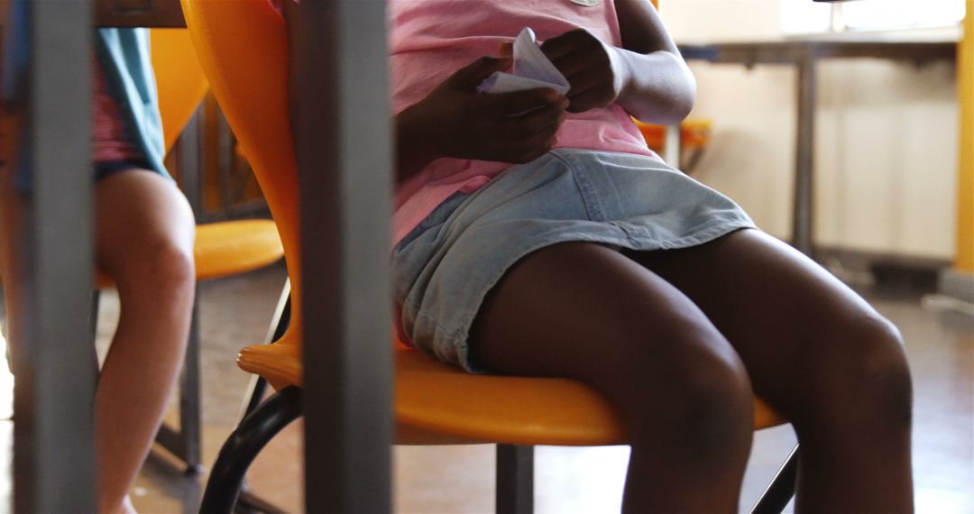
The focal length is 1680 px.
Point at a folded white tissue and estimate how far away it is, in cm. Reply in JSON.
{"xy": [527, 69], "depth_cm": 119.1}
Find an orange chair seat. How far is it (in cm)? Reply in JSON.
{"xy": [479, 402], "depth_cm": 112.8}
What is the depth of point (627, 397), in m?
1.09
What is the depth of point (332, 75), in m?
0.82
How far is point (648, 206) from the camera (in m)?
1.27
